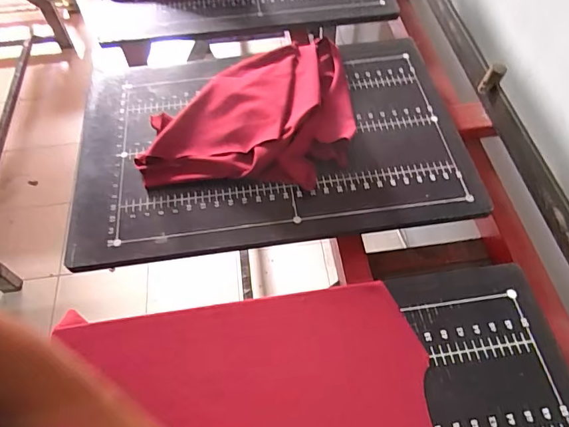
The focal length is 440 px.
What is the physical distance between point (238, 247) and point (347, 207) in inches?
6.62

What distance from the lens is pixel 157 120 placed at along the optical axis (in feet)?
2.396

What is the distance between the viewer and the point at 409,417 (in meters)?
0.478

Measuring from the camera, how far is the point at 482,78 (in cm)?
72.1

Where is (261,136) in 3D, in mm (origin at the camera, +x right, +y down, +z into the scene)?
(-34, -115, 655)

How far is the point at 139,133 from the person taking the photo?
0.728 meters

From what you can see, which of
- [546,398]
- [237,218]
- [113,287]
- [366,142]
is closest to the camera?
[546,398]

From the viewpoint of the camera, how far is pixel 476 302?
550 millimetres

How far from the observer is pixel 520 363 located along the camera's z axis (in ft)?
1.669

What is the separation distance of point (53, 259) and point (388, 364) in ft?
4.857

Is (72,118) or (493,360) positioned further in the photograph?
(72,118)

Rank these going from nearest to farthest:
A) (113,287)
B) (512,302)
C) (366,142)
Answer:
(512,302), (366,142), (113,287)

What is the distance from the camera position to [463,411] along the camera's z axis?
0.482 m

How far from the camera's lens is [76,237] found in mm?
608

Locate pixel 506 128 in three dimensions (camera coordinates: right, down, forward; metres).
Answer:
(0.359, -0.137, 0.713)

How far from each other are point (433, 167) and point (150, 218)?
0.428 meters

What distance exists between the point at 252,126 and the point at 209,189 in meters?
0.120

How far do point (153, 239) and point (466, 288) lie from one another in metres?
0.419

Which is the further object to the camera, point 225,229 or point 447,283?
point 225,229

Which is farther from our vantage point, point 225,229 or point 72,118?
point 72,118

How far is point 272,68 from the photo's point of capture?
0.773m

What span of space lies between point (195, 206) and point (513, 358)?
454mm

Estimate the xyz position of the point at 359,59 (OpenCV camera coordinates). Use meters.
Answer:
(0.140, -0.286, 0.818)
